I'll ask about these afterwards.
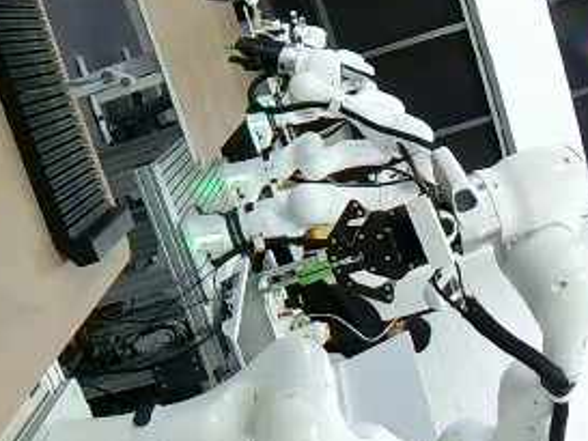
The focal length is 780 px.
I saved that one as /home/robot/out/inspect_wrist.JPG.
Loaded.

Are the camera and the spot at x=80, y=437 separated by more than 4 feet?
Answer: no
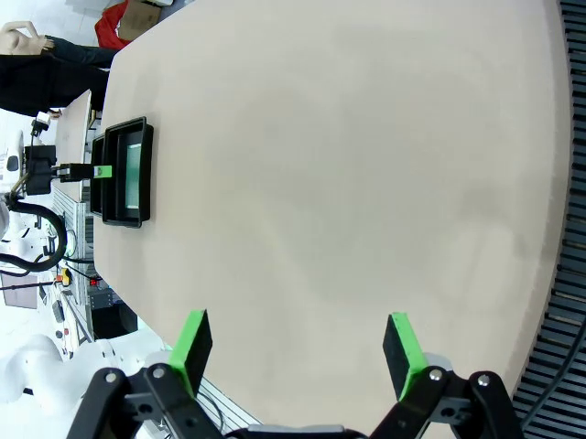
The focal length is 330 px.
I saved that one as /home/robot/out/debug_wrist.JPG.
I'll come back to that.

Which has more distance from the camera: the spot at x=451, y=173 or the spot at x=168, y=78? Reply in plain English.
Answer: It's the spot at x=168, y=78.
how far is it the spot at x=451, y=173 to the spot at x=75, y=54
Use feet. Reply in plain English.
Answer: Looks like 10.3 feet.
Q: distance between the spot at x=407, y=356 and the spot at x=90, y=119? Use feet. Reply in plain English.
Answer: 6.0 feet or so.
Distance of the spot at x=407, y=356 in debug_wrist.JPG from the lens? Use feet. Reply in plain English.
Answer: 0.3 feet or so.
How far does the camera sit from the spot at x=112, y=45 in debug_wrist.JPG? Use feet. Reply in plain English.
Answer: About 7.7 feet.
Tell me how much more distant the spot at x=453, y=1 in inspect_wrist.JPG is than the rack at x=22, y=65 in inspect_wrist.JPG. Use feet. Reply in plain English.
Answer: Around 12.9 feet, I think.
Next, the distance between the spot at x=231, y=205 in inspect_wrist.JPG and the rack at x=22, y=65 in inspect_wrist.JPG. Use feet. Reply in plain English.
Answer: Somewhere around 4.6 feet.
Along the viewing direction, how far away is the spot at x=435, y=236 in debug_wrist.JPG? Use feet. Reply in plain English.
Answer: It's about 0.8 feet away.
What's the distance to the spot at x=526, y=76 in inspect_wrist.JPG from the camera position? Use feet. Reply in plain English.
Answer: About 15.9 feet.
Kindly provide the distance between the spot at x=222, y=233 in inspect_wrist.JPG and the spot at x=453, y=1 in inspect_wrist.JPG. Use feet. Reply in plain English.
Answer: Best guess: 10.5 feet.
